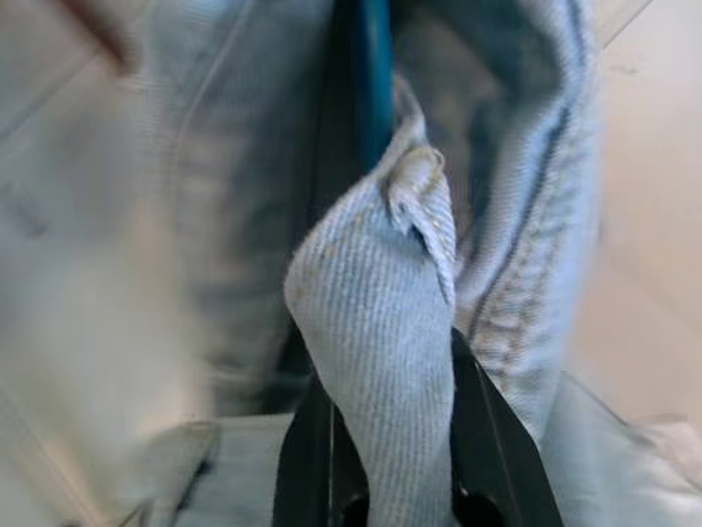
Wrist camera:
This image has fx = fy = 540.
How far off is pixel [519, 381] from pixel [313, 422] in cm?
Around 5.6 centimetres, point to point.
How far off is pixel [466, 430] from pixel [531, 20] in cm?
Around 7.1 centimetres, point to point.
How far off is pixel [530, 495] from pixel [303, 417] in cm?
Around 2.8 centimetres, point to point.
